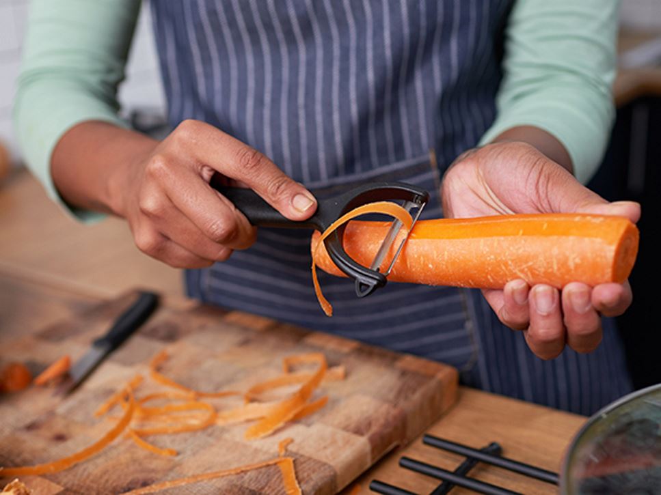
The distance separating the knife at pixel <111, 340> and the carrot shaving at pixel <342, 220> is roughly 25.1 centimeters.
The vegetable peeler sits 63.1 centimeters from the camera.
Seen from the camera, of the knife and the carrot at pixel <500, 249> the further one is the knife.
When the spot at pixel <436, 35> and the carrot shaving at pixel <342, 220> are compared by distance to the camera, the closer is the carrot shaving at pixel <342, 220>.
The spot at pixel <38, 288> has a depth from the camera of 97.0 centimeters.
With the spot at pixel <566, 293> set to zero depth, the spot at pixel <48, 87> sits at 24.6 centimeters.
